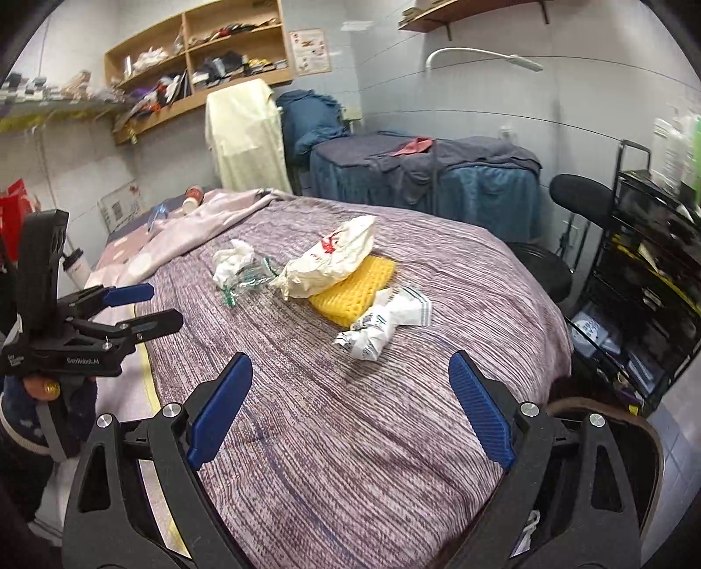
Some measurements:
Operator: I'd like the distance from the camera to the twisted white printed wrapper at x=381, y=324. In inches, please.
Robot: 8.4
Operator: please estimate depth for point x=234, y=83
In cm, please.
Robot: 135.4
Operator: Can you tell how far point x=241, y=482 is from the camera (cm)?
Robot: 12.8
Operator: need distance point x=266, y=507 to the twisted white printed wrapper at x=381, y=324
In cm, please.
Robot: 16.2
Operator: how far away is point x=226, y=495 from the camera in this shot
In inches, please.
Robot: 4.7
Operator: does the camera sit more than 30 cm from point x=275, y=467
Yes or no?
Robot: No.
